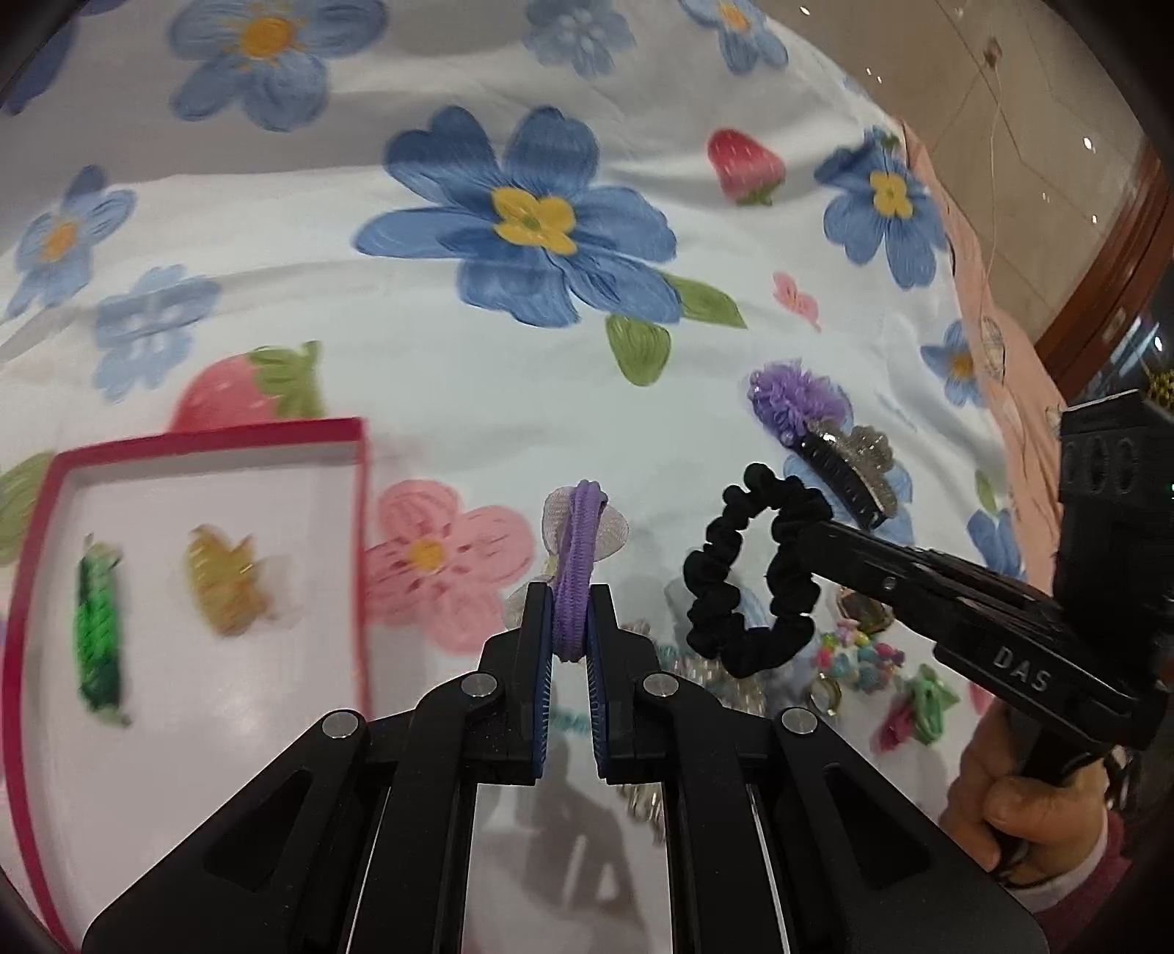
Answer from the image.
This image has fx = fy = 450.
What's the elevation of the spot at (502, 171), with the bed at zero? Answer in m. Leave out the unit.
0.027

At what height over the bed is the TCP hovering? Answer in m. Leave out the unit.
0.062

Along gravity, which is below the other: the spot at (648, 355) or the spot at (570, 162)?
spot at (648, 355)

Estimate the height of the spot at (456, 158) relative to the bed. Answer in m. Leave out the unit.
0.038

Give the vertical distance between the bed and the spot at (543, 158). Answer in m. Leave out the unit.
0.042

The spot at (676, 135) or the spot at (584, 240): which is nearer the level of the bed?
spot at (584, 240)

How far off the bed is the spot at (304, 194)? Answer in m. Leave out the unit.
0.024

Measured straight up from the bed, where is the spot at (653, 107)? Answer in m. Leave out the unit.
0.115

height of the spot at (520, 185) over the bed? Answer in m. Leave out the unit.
0.021

